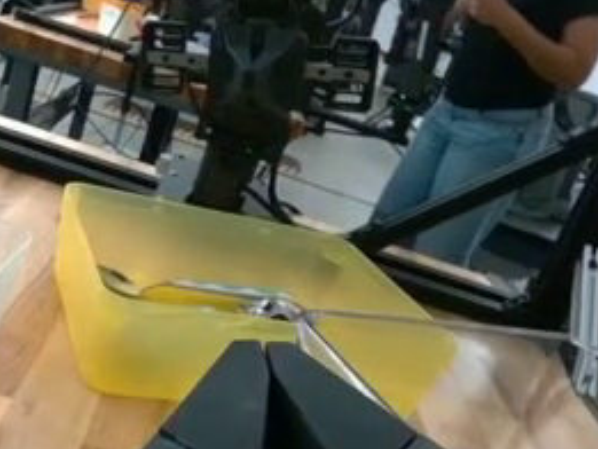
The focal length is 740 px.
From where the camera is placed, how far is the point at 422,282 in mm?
805

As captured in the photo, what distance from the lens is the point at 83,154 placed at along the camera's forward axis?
2.659 feet

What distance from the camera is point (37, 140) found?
0.797 metres

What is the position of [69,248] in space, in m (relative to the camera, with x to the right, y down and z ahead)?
(-0.160, 0.017, 0.500)

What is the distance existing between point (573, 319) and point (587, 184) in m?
0.136

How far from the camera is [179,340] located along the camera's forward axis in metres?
0.419

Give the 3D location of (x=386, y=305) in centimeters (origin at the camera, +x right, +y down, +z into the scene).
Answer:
(6.7, 6.5, 60.2)

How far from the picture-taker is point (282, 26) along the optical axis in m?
0.593

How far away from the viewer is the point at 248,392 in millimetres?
85

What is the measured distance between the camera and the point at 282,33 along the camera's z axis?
0.577m

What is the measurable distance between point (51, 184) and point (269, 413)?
696 mm

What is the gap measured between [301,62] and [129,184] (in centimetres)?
28.5

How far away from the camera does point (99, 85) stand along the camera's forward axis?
5.663 feet

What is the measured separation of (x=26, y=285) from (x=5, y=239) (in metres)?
0.063

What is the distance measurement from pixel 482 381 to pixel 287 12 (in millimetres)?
348

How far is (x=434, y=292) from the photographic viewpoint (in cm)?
79.8

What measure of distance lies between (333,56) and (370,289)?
7.50 inches

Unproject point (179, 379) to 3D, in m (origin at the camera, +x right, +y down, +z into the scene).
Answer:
(-0.071, 0.092, 0.432)
